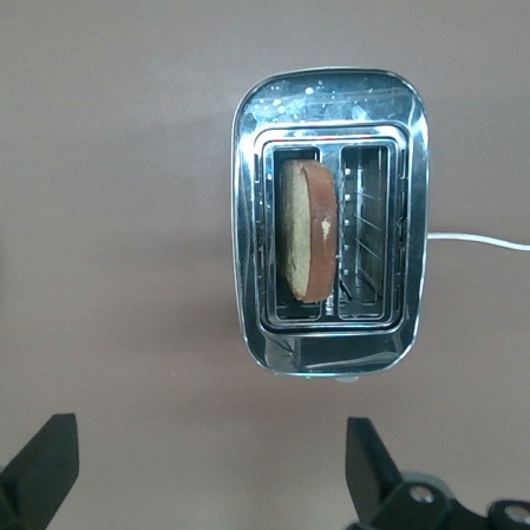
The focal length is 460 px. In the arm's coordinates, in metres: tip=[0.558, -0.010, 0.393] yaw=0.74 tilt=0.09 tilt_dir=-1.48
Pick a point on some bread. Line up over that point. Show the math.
Bread: pixel (308, 195)
Where the gripper would land: (245, 285)
Gap right in the image ≈ 0.046 m
Gap up in the image ≈ 0.074 m
Image right, in the arm's axes = (cos(yaw), sin(yaw)) = (cos(0.74), sin(0.74)) = (0.738, 0.674)
Image up, in the arm's axes = (-sin(yaw), cos(yaw)) = (-0.674, 0.738)
Move = gap right × image right + gap up × image up = 0.046 × (0.738, 0.674) + 0.074 × (-0.674, 0.738) = (-0.016, 0.086) m
Target = tip + move = (0.558, -0.010) + (-0.016, 0.086) = (0.542, 0.076) m
Distance to move = √((-0.016)² + 0.086²) = 0.087 m
Lined up to begin with (within 0.02 m)? 0.087 ≥ 0.02, so no
